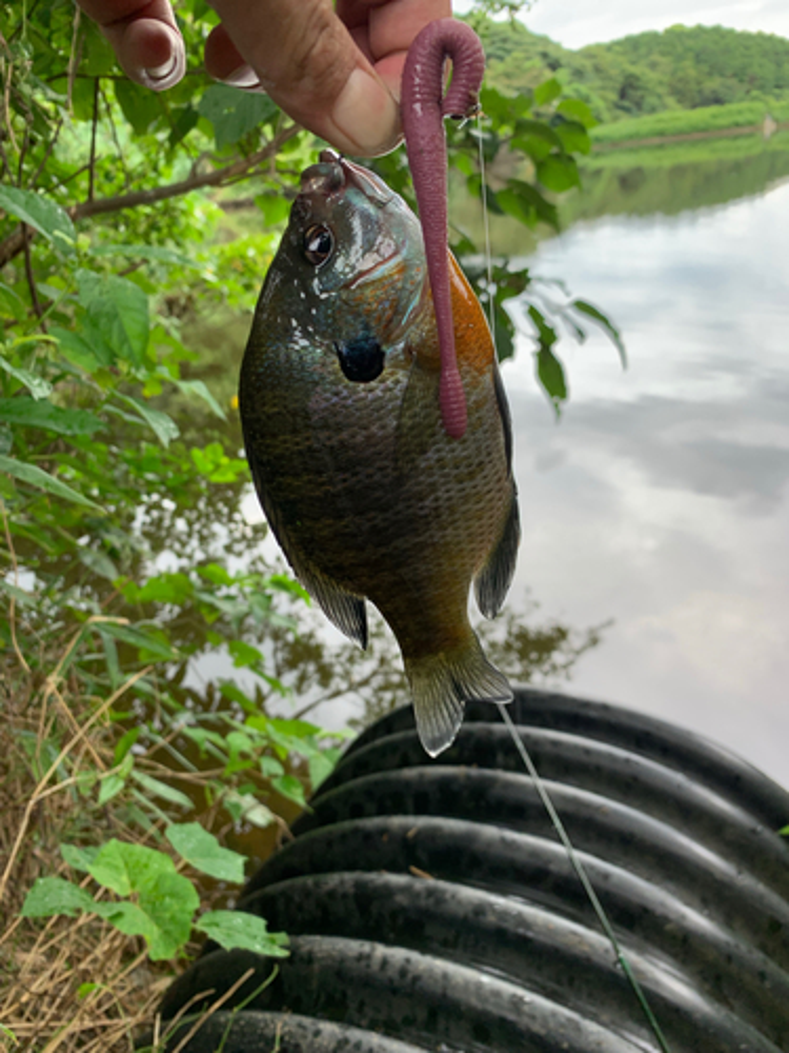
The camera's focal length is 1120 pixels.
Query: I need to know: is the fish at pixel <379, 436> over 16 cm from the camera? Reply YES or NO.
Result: YES
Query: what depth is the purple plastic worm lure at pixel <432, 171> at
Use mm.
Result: About 258 mm
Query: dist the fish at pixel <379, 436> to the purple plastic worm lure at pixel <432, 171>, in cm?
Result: About 6.8 cm
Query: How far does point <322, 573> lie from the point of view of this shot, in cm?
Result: About 30.7 cm
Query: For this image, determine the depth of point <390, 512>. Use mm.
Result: About 296 mm
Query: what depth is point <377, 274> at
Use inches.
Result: About 11.4 in
